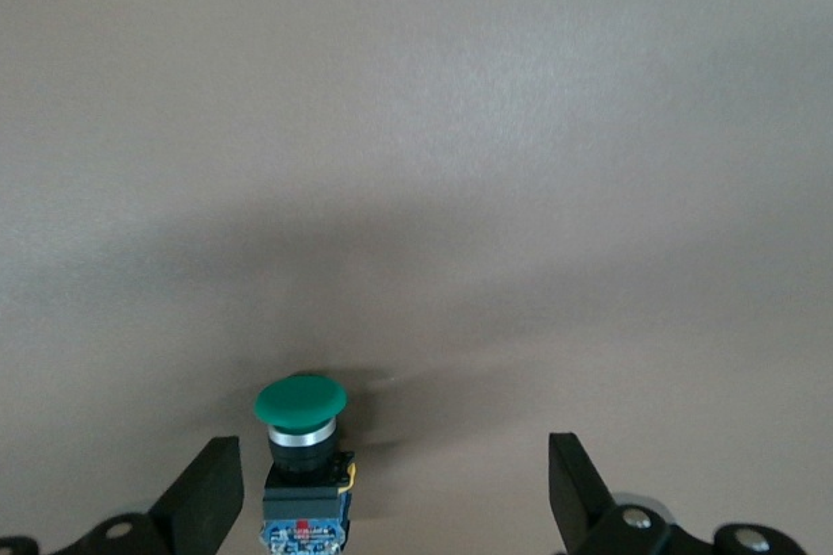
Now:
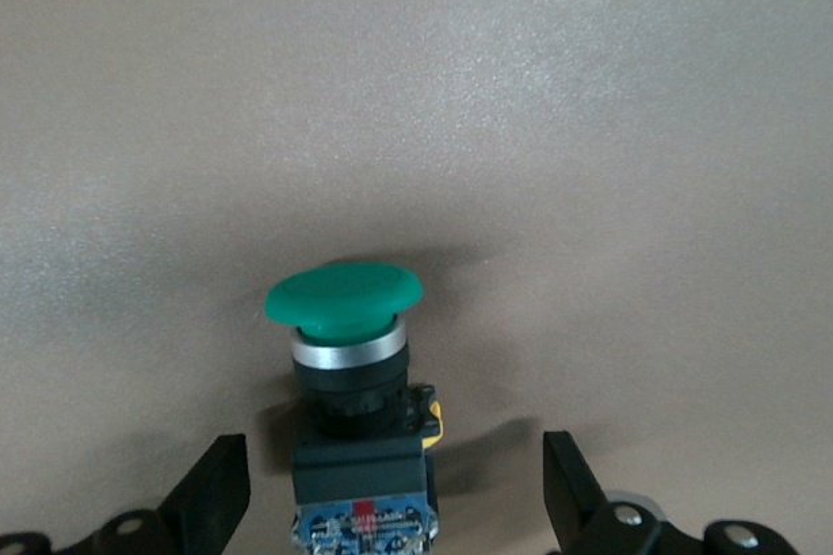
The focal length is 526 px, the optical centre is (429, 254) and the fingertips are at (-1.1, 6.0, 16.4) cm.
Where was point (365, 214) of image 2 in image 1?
[319, 341]
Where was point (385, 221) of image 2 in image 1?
[332, 347]
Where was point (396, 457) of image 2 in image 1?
[323, 498]
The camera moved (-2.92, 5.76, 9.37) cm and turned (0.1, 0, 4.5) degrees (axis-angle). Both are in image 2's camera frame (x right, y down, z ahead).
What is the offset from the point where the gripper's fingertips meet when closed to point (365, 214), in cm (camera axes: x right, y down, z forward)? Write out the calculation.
Same point in image 1: (319, 341)
Lens distortion: small
Without the rotation = (319, 341) rotated by (-0.1, 0, -4.5) degrees = (326, 350)
Shift in y = 350 − 214 = 136 px
Pixels from centre = 350 − 254 = 96 px
Depth = (focal length × move down − pixels from centre × move ahead) / shift = (526 × 5.76 − 96 × 9.37) / 136 = (3029.76 − 899.52) / 136 = 2130.24 / 136 = 15.7 cm
Right of the camera = (x − centre x) × depth / focal length = (365 − 429) × 15.7 / 526 = -1.9 cm
Down from the camera = (y − centre y) × depth / focal length = (214 − 254) × 15.7 / 526 = -1.2 cm
From the fingertips = (right, down, depth) − fingertips = (-1.9, -1.2, 15.7) − (-1.1, 6.0, 16.4) = (-0.8, -7.2, -0.7) cm
Between the fingers? no
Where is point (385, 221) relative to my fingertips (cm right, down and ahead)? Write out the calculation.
Same point in image 1: (332, 347)
Lens distortion: small
Without the rotation = (332, 347) rotated by (-0.1, 0, -4.5) degrees = (340, 355)
Shift in y = 355 − 221 = 134 px
Pixels from centre = 355 − 254 = 101 px
Depth = (focal length × move down − pixels from centre × move ahead) / shift = (526 × 5.76 − 101 × 9.37) / 134 = (3029.76 − 946.37) / 134 = 2083.39 / 134 = 15.5 cm
Right of the camera = (x − centre x) × depth / focal length = (385 − 429) × 15.5 / 526 = -1.3 cm
Down from the camera = (y − centre y) × depth / focal length = (221 − 254) × 15.5 / 526 = -1.0 cm
From the fingertips = (right, down, depth) − fingertips = (-1.3, -1.0, 15.5) − (-1.1, 6.0, 16.4) = (-0.2, -7.0, -0.9) cm
Between the fingers? no
